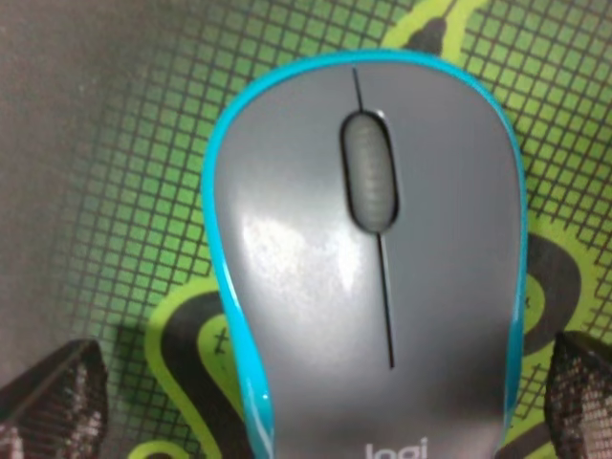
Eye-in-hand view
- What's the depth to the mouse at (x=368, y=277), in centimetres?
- ~9.6 centimetres
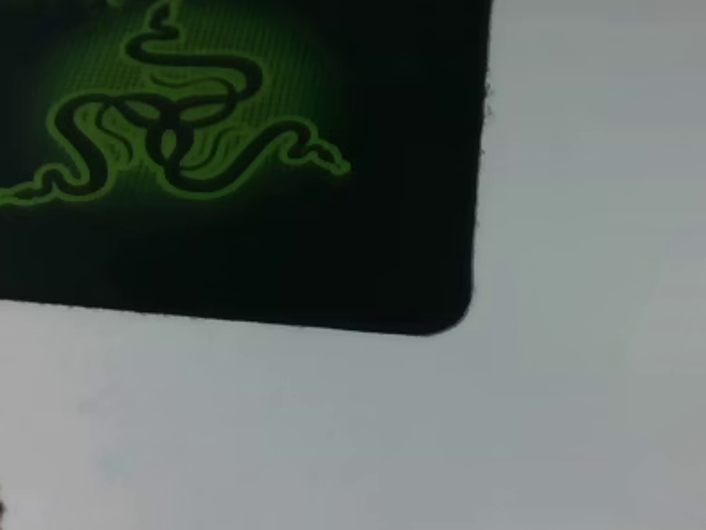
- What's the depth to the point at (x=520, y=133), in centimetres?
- ~49.1 centimetres
